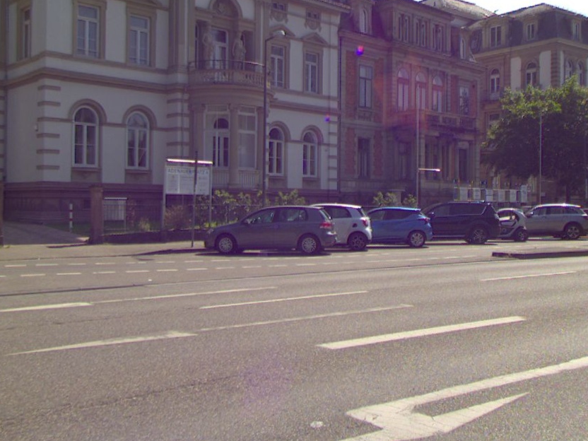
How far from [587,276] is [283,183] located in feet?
80.6

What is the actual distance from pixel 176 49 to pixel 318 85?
989cm

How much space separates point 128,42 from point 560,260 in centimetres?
2044

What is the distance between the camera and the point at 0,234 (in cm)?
2391

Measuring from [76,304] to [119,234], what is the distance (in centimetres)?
1401

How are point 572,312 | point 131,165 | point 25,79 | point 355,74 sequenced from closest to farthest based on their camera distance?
point 572,312 → point 25,79 → point 131,165 → point 355,74

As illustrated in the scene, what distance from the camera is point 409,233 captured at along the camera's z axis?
25.3 meters

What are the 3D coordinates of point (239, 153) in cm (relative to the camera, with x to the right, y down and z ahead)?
(-265, -308, 3353)

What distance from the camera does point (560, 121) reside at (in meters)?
49.7

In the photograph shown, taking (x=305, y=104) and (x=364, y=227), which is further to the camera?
(x=305, y=104)

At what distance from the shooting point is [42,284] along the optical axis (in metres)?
12.6

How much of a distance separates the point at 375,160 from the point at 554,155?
15.4m

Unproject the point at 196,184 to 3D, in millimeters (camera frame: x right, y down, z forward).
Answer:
(-3708, -1308, 26475)

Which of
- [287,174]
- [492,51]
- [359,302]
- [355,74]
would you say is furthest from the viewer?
[492,51]

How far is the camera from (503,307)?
30.6 ft

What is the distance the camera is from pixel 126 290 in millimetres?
11742

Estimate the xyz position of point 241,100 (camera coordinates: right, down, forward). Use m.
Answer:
(-2.38, -5.16, 31.13)

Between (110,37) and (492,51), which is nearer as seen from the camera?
(110,37)

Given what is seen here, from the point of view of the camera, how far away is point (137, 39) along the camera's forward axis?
3086cm

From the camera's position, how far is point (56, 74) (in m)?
27.8

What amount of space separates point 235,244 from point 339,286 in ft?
31.3

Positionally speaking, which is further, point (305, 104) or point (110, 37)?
point (305, 104)

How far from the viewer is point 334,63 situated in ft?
128
